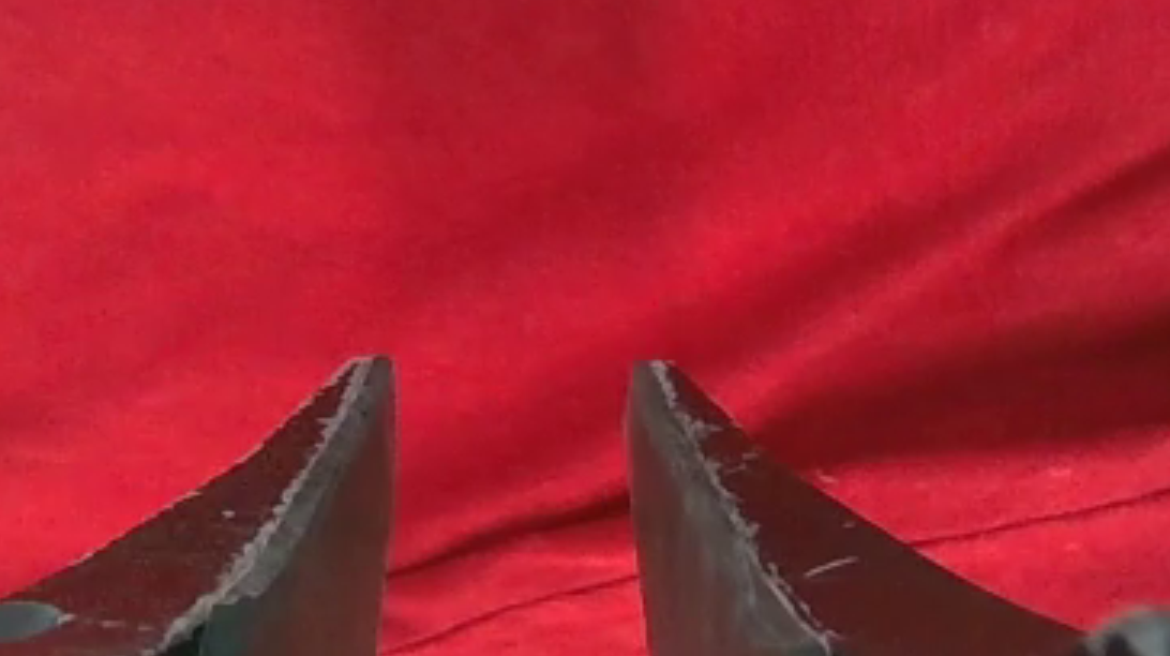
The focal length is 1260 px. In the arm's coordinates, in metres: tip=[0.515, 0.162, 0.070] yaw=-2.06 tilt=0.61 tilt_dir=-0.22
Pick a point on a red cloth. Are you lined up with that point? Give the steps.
Red cloth: pixel (827, 72)
Going straight down, the gripper lands at: (559, 279)
Gap right in the picture ≈ 0.036 m
Gap up in the picture ≈ 0.032 m
Picture right, in the arm's axes = (cos(yaw), sin(yaw)) = (cos(-2.06), sin(-2.06)) = (-0.470, -0.883)
Picture up, in the arm's axes = (-sin(yaw), cos(yaw)) = (0.883, -0.470)
Move = gap right × picture right + gap up × picture up = 0.036 × (-0.470, -0.883) + 0.032 × (0.883, -0.470) = (0.011, -0.047) m
New position = tip + move = (0.515, 0.162) + (0.011, -0.047) = (0.526, 0.115) m
Length of the move = √(0.011² + (-0.047)²) = 0.048 m
Lined up (within 0.02 m)? 0.048 ≥ 0.02, so no
